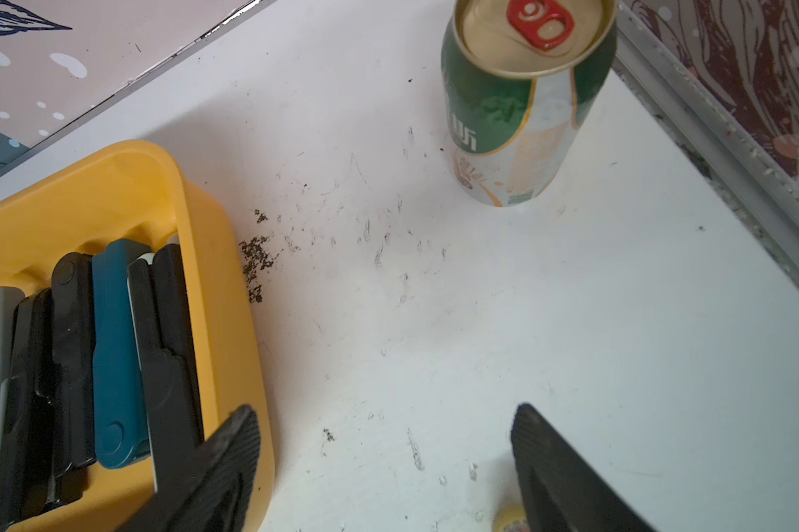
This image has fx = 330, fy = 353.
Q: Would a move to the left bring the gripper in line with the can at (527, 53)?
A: No.
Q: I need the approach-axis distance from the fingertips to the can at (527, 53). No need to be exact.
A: 7 cm.
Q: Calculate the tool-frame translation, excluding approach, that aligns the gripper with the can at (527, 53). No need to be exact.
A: 5 cm right / 9 cm up.
